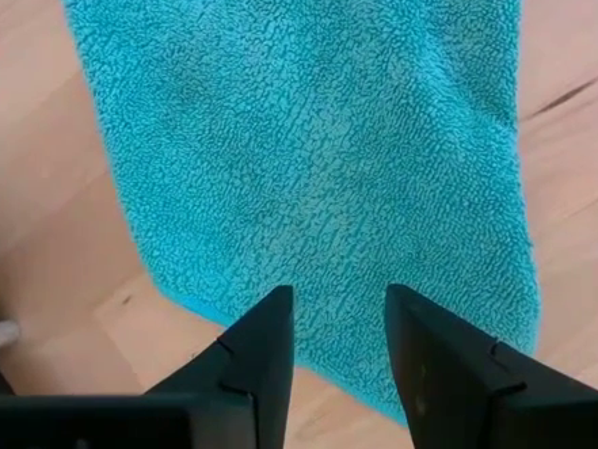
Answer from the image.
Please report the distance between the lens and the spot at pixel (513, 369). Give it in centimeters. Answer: 6.4 cm
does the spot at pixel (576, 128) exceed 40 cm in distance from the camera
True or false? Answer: false
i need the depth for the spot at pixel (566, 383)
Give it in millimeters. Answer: 61 mm
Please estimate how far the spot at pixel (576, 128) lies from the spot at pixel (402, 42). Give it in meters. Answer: 0.081 m
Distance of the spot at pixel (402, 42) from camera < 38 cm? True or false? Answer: true
